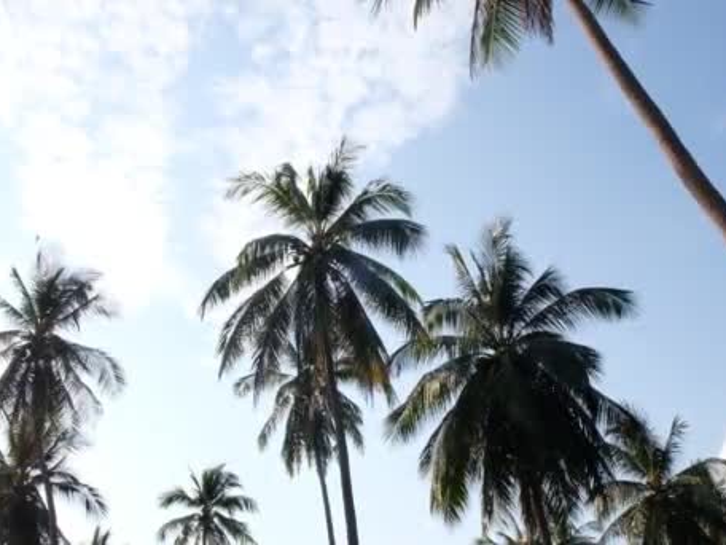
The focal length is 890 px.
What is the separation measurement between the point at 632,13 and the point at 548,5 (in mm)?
1688

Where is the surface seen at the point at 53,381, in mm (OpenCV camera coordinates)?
(-10257, 3614, 29459)

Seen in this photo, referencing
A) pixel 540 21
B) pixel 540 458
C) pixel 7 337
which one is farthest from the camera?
pixel 7 337

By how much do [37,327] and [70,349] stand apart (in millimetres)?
1349

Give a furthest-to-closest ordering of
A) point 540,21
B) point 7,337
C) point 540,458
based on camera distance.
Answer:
point 7,337 → point 540,458 → point 540,21

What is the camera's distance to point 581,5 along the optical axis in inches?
553

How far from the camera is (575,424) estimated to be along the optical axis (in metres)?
22.6

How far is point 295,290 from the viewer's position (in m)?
23.5

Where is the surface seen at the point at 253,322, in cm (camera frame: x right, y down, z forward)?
(-291, 134, 2368)

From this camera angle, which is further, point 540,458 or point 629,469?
point 629,469

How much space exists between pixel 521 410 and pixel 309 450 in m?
14.0

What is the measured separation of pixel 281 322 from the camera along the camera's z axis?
76.5ft

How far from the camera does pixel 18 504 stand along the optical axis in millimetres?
34548

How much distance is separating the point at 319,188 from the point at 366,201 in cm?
139

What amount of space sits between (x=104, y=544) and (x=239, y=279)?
87.1ft

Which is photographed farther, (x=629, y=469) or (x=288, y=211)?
(x=629, y=469)

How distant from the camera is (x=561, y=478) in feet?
72.1

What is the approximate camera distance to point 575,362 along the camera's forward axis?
21.9m

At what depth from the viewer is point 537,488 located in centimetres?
2256

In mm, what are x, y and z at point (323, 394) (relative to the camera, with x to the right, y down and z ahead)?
(-1238, 3868, 28208)

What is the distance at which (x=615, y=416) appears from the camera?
2326 centimetres

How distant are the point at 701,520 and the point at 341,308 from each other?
17251mm

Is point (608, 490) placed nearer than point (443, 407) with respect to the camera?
No
